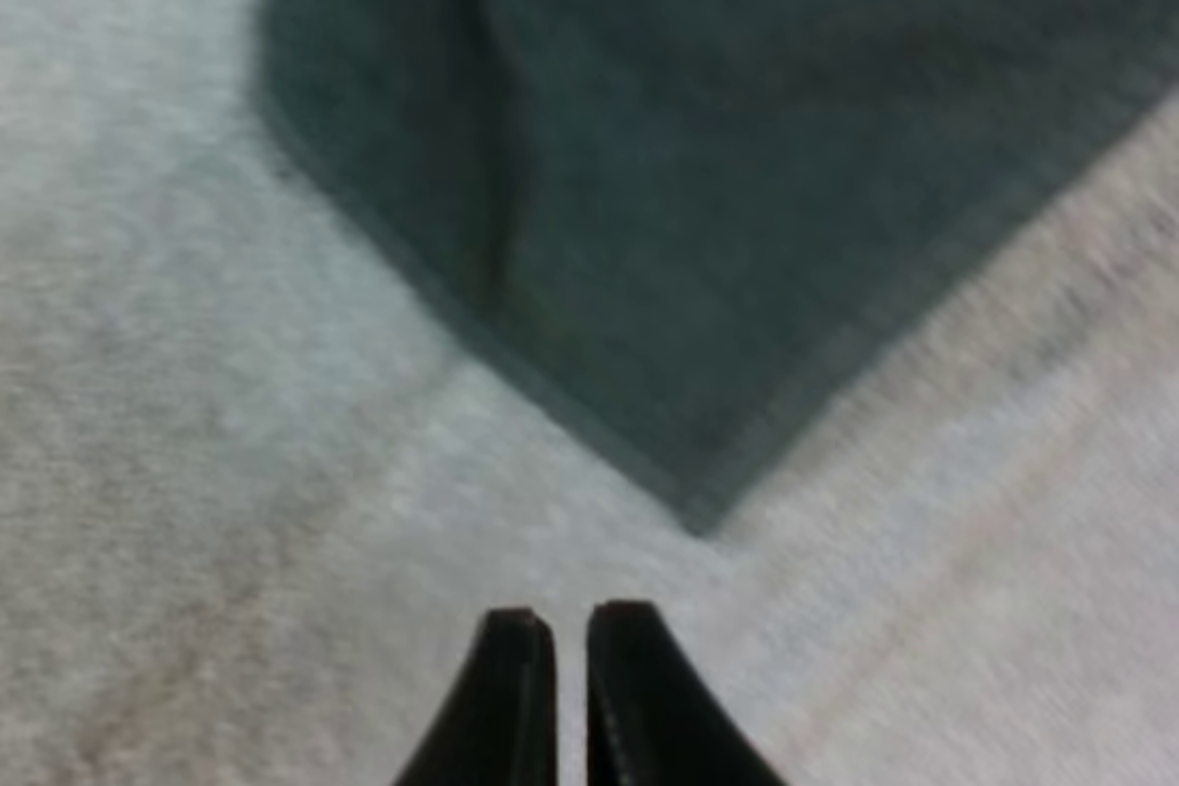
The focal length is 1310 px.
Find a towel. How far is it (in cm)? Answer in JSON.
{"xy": [749, 138], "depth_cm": 33.0}
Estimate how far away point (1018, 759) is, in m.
0.32
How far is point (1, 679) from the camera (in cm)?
30.5
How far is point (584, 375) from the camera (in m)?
0.32
